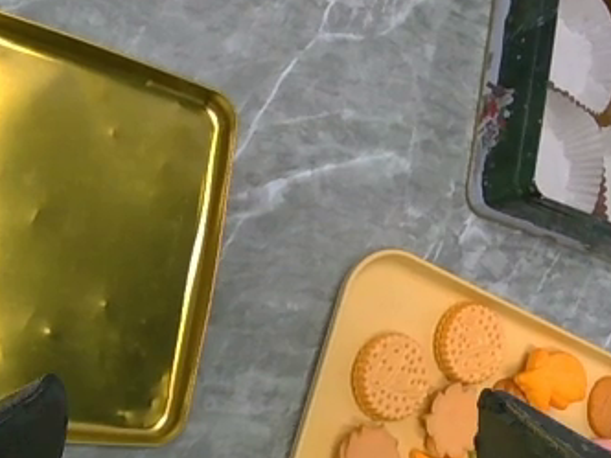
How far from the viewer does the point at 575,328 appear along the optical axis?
48.4 cm

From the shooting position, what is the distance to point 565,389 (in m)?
0.441

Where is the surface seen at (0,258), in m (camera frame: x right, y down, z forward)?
(-0.133, 0.013, 0.313)

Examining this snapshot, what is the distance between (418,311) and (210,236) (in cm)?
13.4

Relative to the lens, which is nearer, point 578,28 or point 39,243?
point 39,243

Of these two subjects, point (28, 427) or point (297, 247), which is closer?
point (28, 427)

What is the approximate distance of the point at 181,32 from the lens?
372 millimetres

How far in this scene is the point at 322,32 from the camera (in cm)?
41.4

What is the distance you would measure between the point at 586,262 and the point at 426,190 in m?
0.143

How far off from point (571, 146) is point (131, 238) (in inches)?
11.30

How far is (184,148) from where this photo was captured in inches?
14.20

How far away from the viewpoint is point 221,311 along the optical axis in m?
0.362

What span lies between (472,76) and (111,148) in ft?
0.776

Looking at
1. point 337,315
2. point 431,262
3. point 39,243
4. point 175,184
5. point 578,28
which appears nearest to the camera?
point 39,243

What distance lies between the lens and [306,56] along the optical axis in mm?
406

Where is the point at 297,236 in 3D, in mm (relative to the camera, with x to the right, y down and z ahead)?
(-4, 5, 389)

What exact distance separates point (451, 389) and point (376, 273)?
80mm

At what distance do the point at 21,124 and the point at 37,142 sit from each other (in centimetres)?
1.0

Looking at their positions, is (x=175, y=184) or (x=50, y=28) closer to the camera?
(x=50, y=28)

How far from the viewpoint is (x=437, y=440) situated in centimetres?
39.7

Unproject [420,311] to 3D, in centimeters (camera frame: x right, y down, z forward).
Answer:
(6.7, 4.9, 41.7)

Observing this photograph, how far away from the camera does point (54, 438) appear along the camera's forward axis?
138mm

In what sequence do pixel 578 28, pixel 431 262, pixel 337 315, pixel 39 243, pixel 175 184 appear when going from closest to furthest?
pixel 39 243 → pixel 175 184 → pixel 337 315 → pixel 431 262 → pixel 578 28
